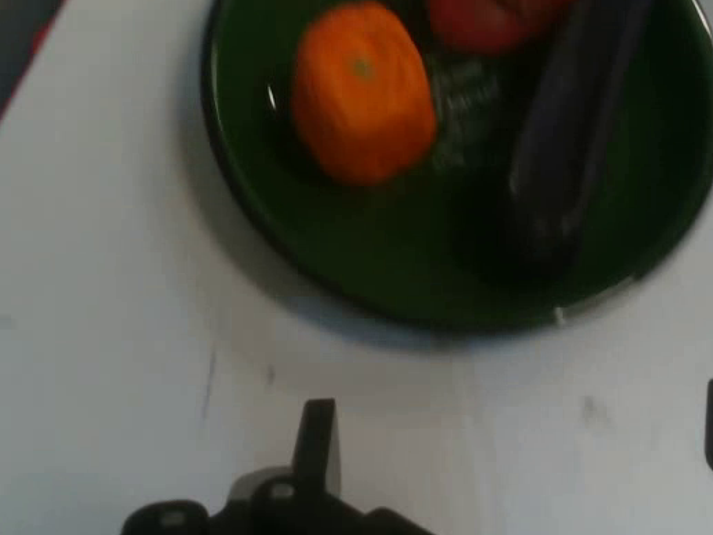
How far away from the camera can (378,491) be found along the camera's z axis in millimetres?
327

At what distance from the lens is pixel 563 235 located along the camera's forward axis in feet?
1.059

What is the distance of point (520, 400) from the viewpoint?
342 millimetres

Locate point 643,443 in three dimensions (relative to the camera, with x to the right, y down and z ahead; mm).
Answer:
(117, 72, 340)

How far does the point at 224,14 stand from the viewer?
355 millimetres

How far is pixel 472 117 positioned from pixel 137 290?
16.5 centimetres

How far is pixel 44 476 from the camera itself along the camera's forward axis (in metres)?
0.320

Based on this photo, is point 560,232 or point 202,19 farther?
point 202,19

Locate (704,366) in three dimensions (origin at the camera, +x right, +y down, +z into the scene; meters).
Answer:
(0.146, 0.042, 0.352)

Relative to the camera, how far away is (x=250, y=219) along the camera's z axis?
32.8 cm

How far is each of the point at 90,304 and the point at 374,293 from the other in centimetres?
11.5

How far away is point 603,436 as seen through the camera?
0.340m

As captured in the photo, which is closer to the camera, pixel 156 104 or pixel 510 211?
pixel 510 211

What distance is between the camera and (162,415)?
1.080 ft

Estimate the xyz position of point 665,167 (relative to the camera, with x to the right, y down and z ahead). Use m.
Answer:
(0.134, -0.043, 0.363)

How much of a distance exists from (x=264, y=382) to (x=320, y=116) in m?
0.109

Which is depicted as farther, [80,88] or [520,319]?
[80,88]

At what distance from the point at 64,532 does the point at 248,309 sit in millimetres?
108

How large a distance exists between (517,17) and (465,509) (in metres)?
0.208

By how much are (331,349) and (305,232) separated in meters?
0.050

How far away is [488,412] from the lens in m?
0.339
